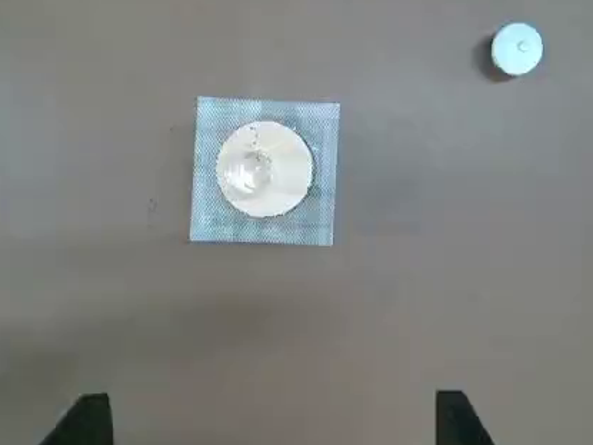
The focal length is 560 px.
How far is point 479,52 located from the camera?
1.899 feet

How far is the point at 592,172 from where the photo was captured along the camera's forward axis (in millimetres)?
585

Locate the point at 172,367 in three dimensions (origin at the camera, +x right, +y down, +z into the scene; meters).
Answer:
(-0.140, 0.162, 0.632)

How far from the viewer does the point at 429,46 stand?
1.907ft

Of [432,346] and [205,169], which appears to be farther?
[432,346]

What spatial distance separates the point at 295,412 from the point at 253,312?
0.12 m

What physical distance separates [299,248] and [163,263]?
152 millimetres

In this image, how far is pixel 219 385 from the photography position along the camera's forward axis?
631 mm

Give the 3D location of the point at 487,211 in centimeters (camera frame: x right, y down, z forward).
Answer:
(20.8, -1.3, 59.5)

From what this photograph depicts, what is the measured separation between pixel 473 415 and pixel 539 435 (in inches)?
22.59

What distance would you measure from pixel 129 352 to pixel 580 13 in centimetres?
61.6

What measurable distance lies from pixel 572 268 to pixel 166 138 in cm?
46.6

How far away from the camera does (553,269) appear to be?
59.8 centimetres

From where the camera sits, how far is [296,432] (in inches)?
24.88

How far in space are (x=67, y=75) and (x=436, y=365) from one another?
51.8cm

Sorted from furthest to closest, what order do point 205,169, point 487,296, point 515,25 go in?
point 487,296, point 515,25, point 205,169

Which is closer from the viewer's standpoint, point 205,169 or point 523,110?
point 205,169

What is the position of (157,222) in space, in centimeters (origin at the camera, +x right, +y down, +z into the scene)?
(-15.3, 0.0, 61.7)

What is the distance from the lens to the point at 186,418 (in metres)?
0.64

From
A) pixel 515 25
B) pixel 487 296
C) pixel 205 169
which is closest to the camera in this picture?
pixel 205 169

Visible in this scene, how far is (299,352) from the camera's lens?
0.62 meters

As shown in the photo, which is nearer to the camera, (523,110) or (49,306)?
(523,110)

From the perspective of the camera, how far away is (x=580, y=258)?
595 millimetres
